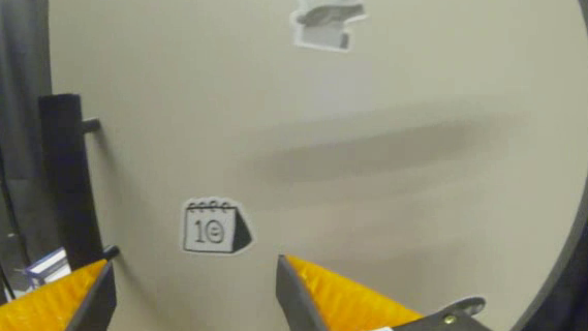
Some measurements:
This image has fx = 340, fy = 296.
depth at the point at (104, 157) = 18.0 centimeters
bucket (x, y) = not visible
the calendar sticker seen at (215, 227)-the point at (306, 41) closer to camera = the point at (306, 41)
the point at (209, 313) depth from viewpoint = 19.2 centimeters
